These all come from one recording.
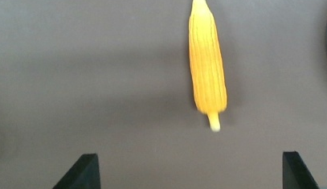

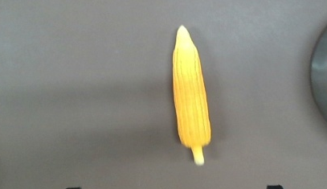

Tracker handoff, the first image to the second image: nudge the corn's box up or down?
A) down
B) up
A

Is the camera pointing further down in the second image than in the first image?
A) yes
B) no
B

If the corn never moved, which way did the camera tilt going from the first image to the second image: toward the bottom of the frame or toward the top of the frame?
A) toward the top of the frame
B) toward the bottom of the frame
A

